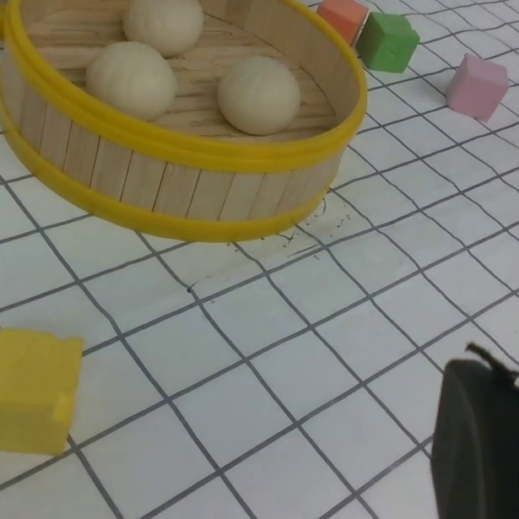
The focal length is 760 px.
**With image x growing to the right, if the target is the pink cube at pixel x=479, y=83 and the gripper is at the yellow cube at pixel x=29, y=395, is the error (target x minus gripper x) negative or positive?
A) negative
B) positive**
B

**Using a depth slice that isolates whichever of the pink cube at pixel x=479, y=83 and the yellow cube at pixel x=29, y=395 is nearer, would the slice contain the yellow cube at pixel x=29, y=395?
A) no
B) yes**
B

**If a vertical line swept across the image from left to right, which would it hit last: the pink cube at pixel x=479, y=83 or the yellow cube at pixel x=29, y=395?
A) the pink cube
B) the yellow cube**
A

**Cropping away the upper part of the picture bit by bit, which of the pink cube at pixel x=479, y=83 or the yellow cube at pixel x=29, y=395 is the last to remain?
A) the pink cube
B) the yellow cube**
B

